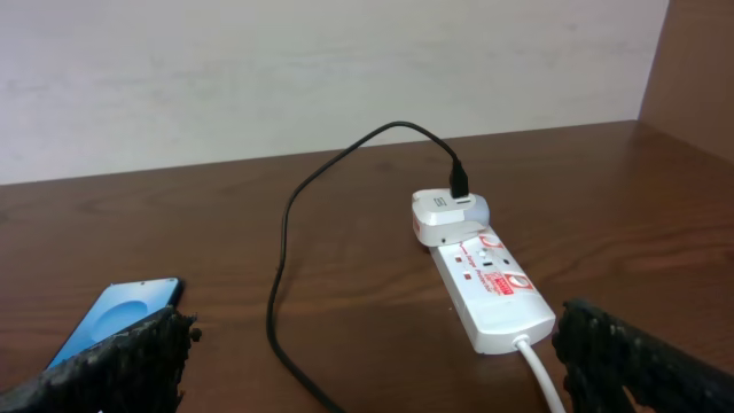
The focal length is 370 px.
Input: How far forward, along the gripper's axis, is the phone from the tips of the jaws, in inches? Use a full sentence.
Output: Counting only the direction the gripper points, the phone is ahead of the jaw tips by 7.7 in.
Input: The phone is to the right of the end effector, true? (yes/no)
Output: No.
